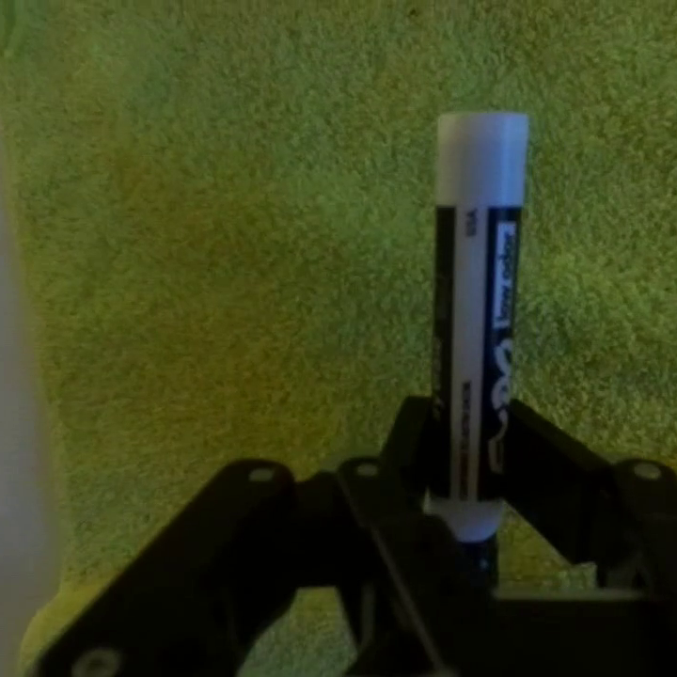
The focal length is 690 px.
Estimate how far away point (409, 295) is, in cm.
19.6
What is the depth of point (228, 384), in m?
0.213
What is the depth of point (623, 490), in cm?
11.9
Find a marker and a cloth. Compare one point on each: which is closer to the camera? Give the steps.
Marker: at (482, 137), depth ≈ 13.3 cm
Cloth: at (219, 123), depth ≈ 20.6 cm
Compare the depths: 13.3 < 20.6
Closer: marker
